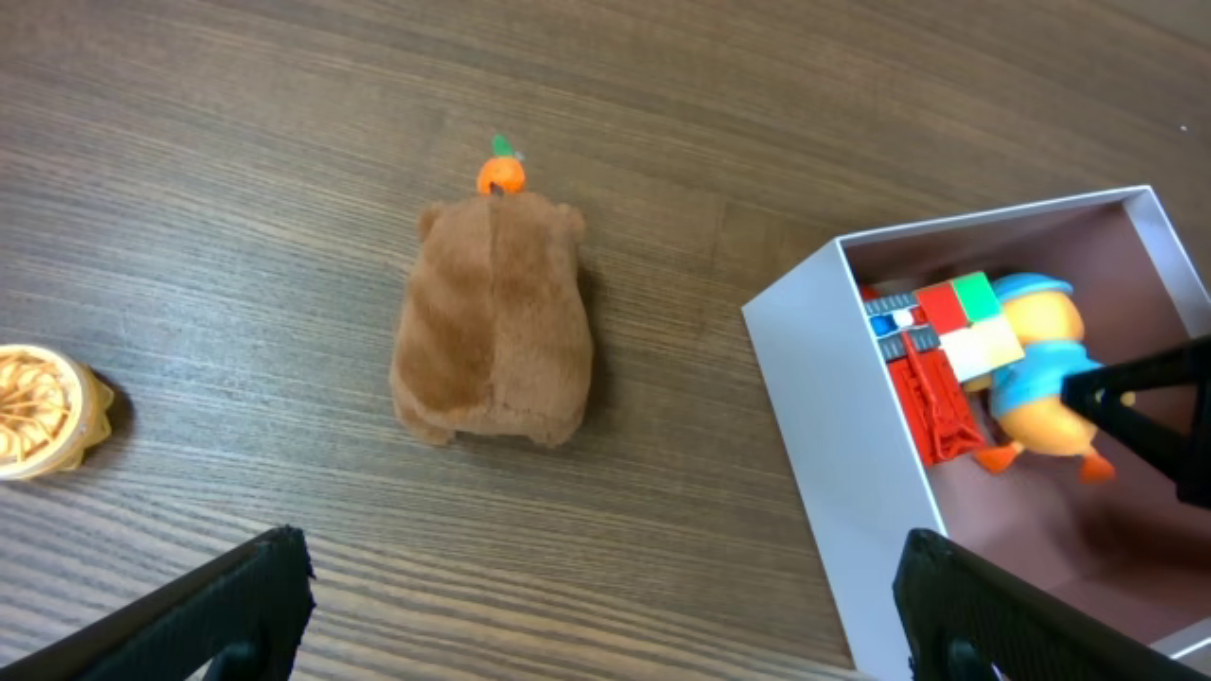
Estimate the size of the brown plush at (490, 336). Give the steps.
Physical size ≈ 9.3 cm
Edge pixels: (489, 435), (493, 194)
Size in pixels = √((493 - 489)² + (435 - 194)²) = 241 px
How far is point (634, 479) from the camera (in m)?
0.298
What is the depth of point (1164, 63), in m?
0.482
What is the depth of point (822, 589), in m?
0.303
